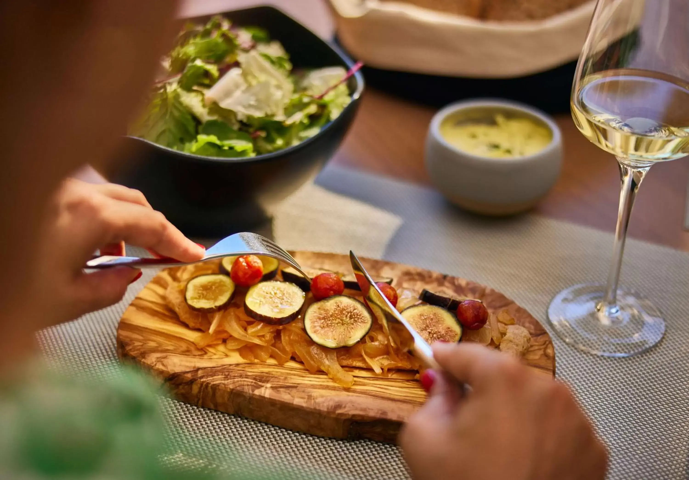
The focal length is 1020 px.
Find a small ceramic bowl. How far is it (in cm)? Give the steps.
Pixel: (489, 171)
Edge pixels: (426, 151), (558, 174)
Apparent size = sqrt((558 - 426)^2 + (174 - 151)^2) = 134 px
True size ≈ 10.6 cm
Depth = focal length * true size / apparent size = 1020 * 10.6 / 134 = 80.7 cm
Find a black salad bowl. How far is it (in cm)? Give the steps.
Pixel: (249, 178)
Edge pixels: (170, 219), (344, 54)
Apparent size = sqrt((344 - 170)^2 + (219 - 54)^2) = 240 px
True size ≈ 17.6 cm
Depth = focal length * true size / apparent size = 1020 * 17.6 / 240 = 74.8 cm
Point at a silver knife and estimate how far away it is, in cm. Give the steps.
Pixel: (391, 312)
Edge pixels: (349, 252), (439, 371)
Apparent size = sqrt((439 - 349)^2 + (371 - 252)^2) = 149 px
True size ≈ 9.7 cm
Depth = focal length * true size / apparent size = 1020 * 9.7 / 149 = 66.4 cm
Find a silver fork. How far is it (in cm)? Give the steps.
Pixel: (211, 252)
Edge pixels: (87, 263), (287, 252)
Apparent size = sqrt((287 - 87)^2 + (263 - 252)^2) = 200 px
True size ≈ 12.8 cm
Depth = focal length * true size / apparent size = 1020 * 12.8 / 200 = 65.3 cm
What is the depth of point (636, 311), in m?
0.744
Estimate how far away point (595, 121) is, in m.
0.665
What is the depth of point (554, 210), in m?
0.852
